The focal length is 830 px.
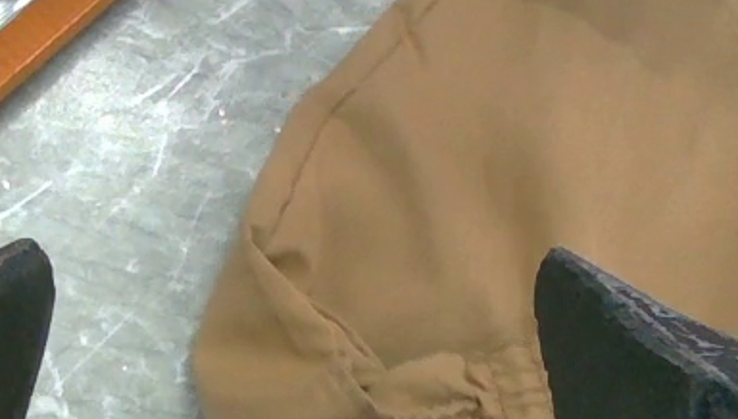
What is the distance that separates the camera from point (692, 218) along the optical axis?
44.3 centimetres

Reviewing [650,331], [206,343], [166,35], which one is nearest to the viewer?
[650,331]

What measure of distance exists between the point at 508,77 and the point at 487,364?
144 mm

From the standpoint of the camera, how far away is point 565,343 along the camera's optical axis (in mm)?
132

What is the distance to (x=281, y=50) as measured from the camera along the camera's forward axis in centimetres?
38.7

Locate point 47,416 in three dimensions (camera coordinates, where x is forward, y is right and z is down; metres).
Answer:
(0.317, -0.125, 0.080)

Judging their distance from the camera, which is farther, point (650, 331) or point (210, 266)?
point (210, 266)

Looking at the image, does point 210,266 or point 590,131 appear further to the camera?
point 590,131

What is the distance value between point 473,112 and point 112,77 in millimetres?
168

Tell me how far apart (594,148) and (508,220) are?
6.4 centimetres

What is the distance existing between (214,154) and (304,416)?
0.414ft

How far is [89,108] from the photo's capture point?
34.9cm

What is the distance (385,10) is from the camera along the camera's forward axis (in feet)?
1.350

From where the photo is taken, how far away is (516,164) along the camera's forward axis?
0.400 meters

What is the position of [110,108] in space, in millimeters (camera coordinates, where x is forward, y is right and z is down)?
(352, -112, -44)

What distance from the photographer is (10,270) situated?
128 mm

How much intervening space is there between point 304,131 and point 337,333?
97 mm

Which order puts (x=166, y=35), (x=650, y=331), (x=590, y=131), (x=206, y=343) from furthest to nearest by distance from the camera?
(x=590, y=131), (x=166, y=35), (x=206, y=343), (x=650, y=331)

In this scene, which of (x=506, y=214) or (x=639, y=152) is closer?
(x=506, y=214)

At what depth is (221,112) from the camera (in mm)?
370

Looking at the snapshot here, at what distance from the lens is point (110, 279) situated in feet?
1.106

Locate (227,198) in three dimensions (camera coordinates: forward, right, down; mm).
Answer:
(362, -62, -5)

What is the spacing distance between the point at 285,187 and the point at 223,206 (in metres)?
0.032
